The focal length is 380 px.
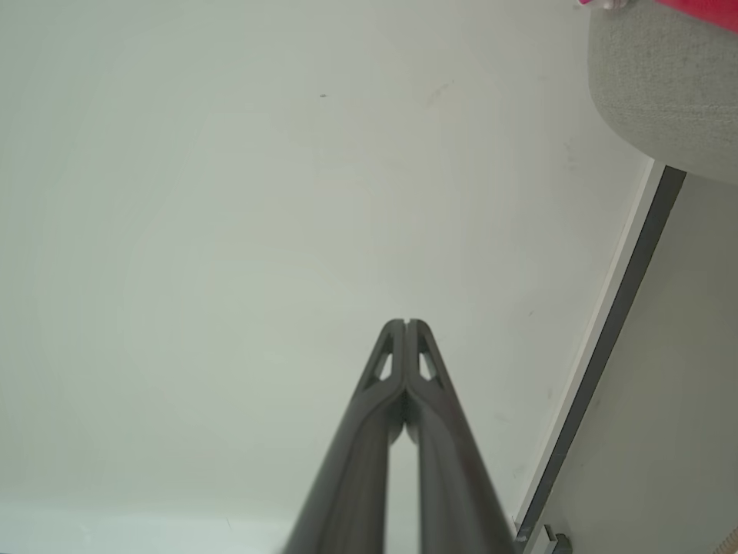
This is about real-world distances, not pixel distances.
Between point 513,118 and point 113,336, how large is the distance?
818mm

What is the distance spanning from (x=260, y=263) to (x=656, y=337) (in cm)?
71.9

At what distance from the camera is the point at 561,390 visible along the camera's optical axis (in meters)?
0.78

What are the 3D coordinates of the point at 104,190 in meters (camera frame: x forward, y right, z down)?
(0.648, -0.420, -0.136)

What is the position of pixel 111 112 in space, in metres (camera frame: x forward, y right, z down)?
(0.599, -0.376, -0.239)

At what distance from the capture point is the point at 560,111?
1.828 feet

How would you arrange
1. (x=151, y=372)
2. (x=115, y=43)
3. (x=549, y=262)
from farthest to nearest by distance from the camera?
(x=151, y=372) > (x=549, y=262) > (x=115, y=43)

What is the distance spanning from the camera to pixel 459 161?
1.947 feet

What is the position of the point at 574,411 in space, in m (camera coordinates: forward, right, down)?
(0.794, 0.469, 0.307)

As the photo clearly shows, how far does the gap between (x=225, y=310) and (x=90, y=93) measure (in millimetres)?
379

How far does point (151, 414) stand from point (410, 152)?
77.0 centimetres

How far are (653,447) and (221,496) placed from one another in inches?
38.88

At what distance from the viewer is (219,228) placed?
665 mm

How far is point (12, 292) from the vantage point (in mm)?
732

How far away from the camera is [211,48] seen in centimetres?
55.5

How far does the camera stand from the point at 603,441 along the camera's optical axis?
72.5 cm

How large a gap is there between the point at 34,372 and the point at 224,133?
0.65 meters

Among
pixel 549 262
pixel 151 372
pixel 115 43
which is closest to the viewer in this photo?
pixel 115 43

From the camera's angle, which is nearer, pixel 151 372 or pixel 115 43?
pixel 115 43

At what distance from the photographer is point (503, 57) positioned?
1.749ft

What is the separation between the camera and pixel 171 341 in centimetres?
76.3

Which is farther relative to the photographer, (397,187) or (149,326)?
(149,326)
